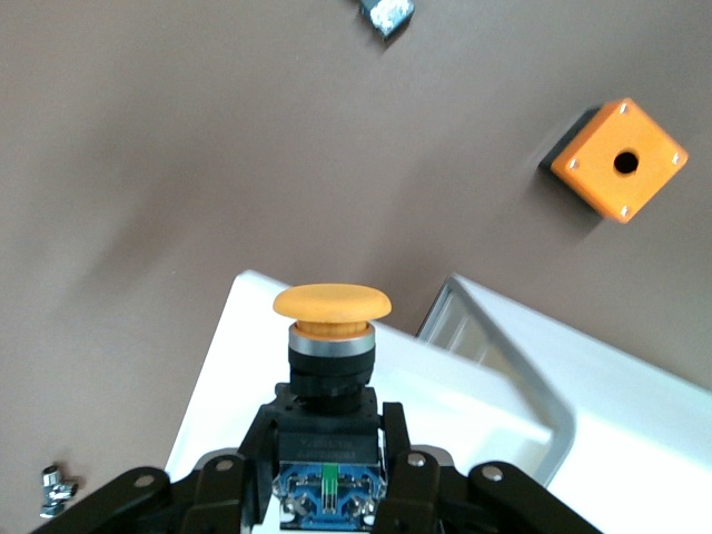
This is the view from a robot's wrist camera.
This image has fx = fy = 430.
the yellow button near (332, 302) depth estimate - 5.5 in
